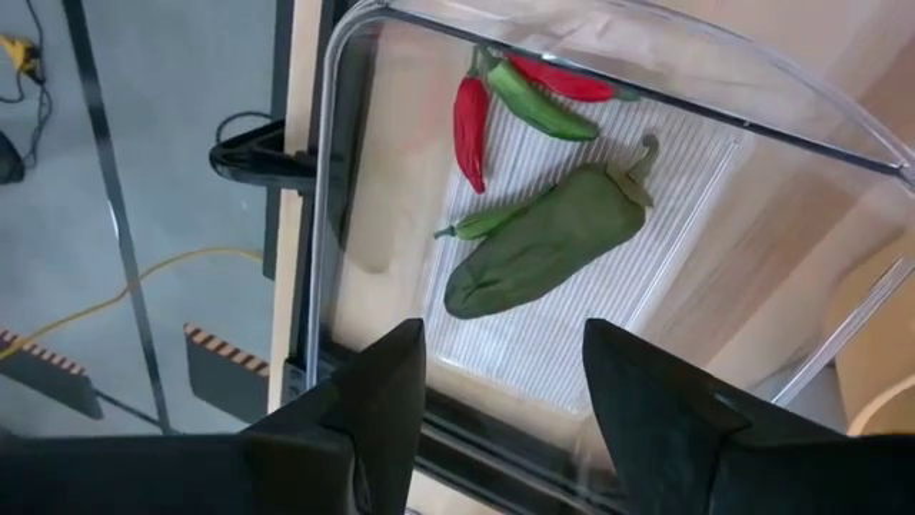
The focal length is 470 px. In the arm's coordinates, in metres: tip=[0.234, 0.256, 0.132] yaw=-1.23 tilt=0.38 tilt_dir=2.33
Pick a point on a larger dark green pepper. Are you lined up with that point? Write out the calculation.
Larger dark green pepper: pixel (582, 219)
Where the gripper would land: (573, 193)
Error right in the picture ≈ 0.006 m
Error up in the picture ≈ -0.011 m
Picture right, in the arm's axes = (cos(yaw), sin(yaw)) = (cos(-1.23), sin(-1.23)) = (0.334, -0.942)
Picture up, in the arm's axes = (-sin(yaw), cos(yaw)) = (0.942, 0.334)
Move = error right · picture right + error up · picture up = 0.006 · (0.334, -0.942) + (-0.011) · (0.942, 0.334) = (-0.008, -0.009) m
New position = tip + move = (0.234, 0.256) + (-0.008, -0.009) = (0.226, 0.247) m
Length of the move = √((-0.008)² + (-0.009)²) = 0.012 m
Lined up (within 0.02 m)? 0.012 < 0.02, so yes
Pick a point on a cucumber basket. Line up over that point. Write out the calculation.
Cucumber basket: pixel (767, 199)
Where the gripper would land: (573, 193)
Error right in the picture ≈ 0.081 m
Error up in the picture ≈ -0.004 m
Picture right, in the arm's axes = (cos(yaw), sin(yaw)) = (cos(-1.23), sin(-1.23)) = (0.334, -0.942)
Picture up, in the arm's axes = (-sin(yaw), cos(yaw)) = (0.942, 0.334)
Move = error right · picture right + error up · picture up = 0.081 · (0.334, -0.942) + (-0.004) · (0.942, 0.334) = (0.023, -0.078) m
New position = tip + move = (0.234, 0.256) + (0.023, -0.078) = (0.257, 0.178) m
Length of the move = √(0.023² + (-0.078)²) = 0.081 m
Lined up before the move (within 0.02 m)? 0.081 ≥ 0.02, so no
